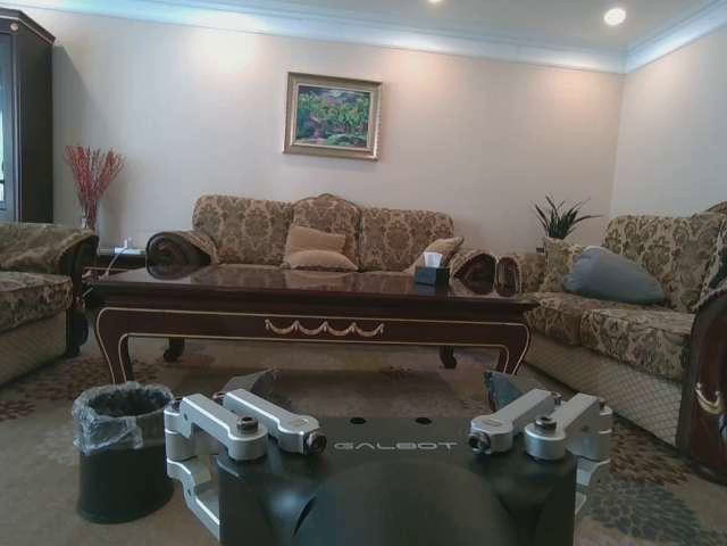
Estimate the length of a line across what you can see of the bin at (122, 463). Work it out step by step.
Actual size ≈ 34.7 cm
Opposite edges: (122, 385), (122, 521)
Apparent size = 521 − 385 = 136 px
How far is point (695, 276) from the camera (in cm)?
220.8
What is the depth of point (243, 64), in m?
3.625
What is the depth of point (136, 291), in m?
1.609
